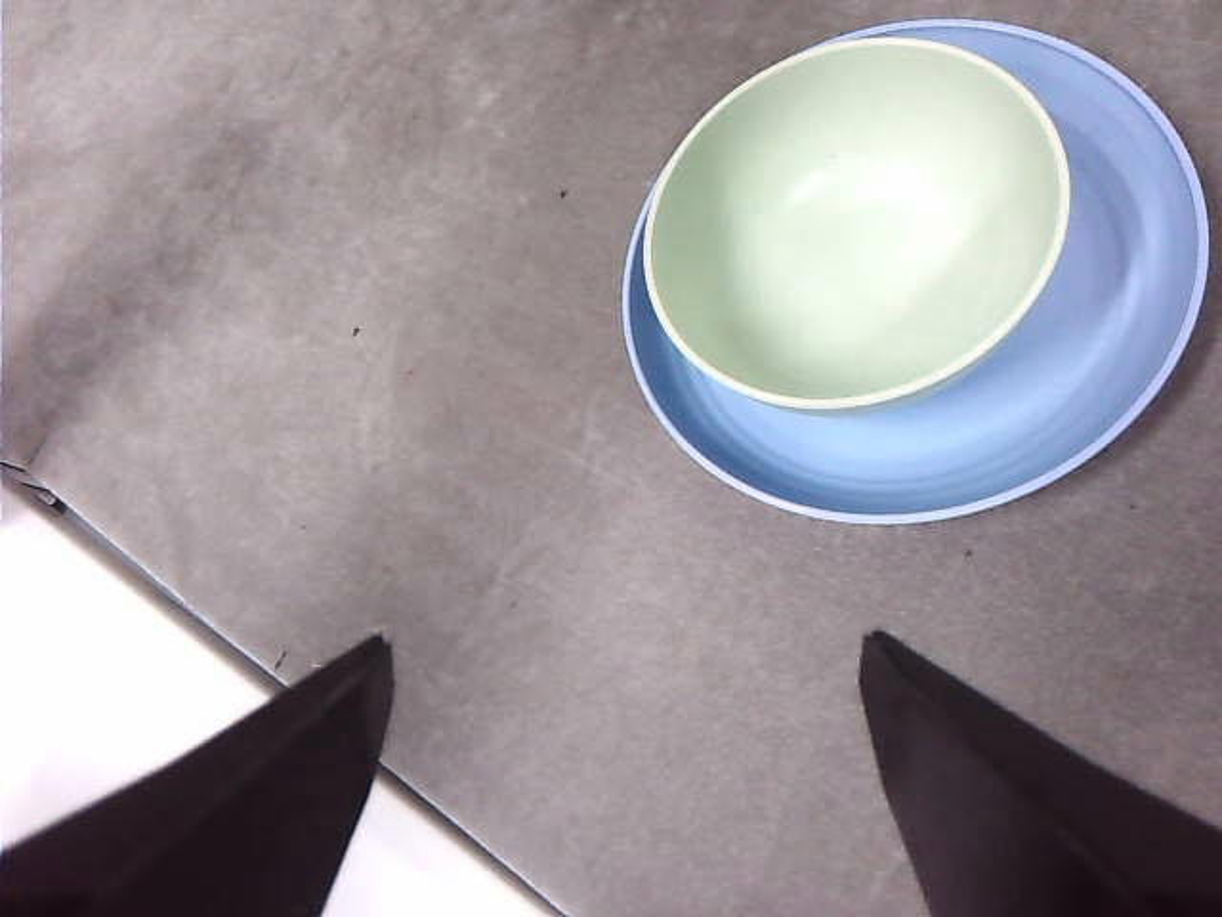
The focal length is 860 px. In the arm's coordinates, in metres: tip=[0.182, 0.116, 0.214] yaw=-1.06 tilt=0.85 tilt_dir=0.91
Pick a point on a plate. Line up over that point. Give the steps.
Plate: pixel (1070, 411)
Spot straight below the gripper: (853, 753)
Error right in the picture ~ 0.083 m
Error up in the picture ~ 0.108 m
Picture right, in the arm's axes = (cos(yaw), sin(yaw)) = (cos(-1.06), sin(-1.06)) = (0.489, -0.872)
Picture up, in the arm's axes = (-sin(yaw), cos(yaw)) = (0.872, 0.489)
Move = error right * picture right + error up * picture up = 0.083 * (0.489, -0.872) + 0.108 * (0.872, 0.489) = (0.135, -0.020) m
Goal = tip + move = (0.182, 0.116) + (0.135, -0.020) = (0.317, 0.096) m
Distance to move = sqrt(0.135**2 + (-0.020)**2) = 0.136 m
Already lined up (within 0.02 m)? 0.136 >= 0.02, so no
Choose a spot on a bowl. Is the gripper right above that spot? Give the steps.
Bowl: pixel (854, 220)
Spot straight below the gripper: (853, 753)
Error right in the picture ~ 0.020 m
Error up in the picture ~ 0.205 m
Picture right, in the arm's axes = (cos(yaw), sin(yaw)) = (cos(-1.06), sin(-1.06)) = (0.489, -0.872)
Picture up, in the arm's axes = (-sin(yaw), cos(yaw)) = (0.872, 0.489)
Move = error right * picture right + error up * picture up = 0.020 * (0.489, -0.872) + 0.205 * (0.872, 0.489) = (0.189, 0.083) m
Goal = tip + move = (0.182, 0.116) + (0.189, 0.083) = (0.371, 0.199) m
Distance to move = sqrt(0.189**2 + 0.083**2) = 0.206 m
Lined up (within 0.02 m)? 0.206 >= 0.02, so no
